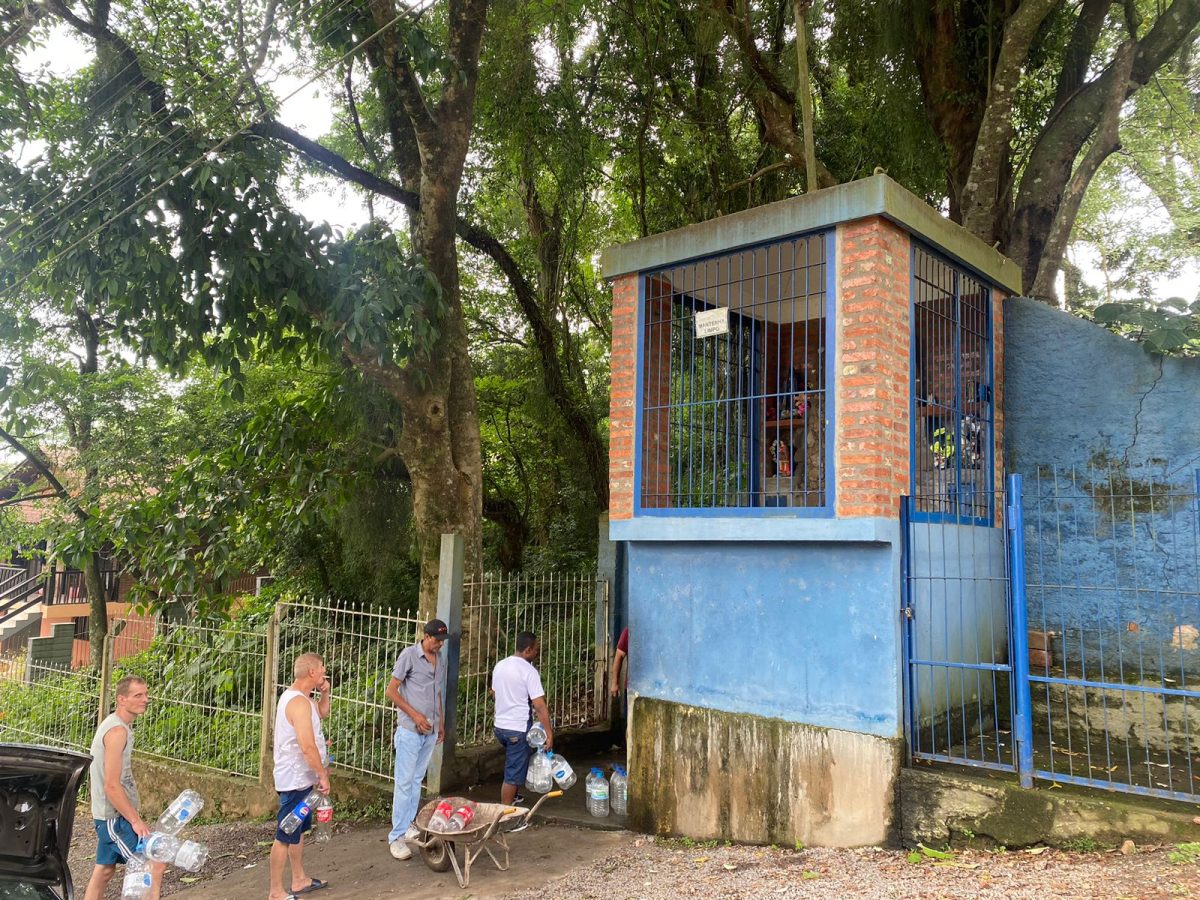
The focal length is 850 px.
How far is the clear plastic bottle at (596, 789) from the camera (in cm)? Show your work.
Edge pixels: (596, 767), (598, 817)
True size ≈ 41.0 cm
Size in the image = √((598 − 596)² + (817 − 767)²) = 50 px
Distance = focal length × true size / size in the image = 850 × 41.0 / 50 = 697.0 cm
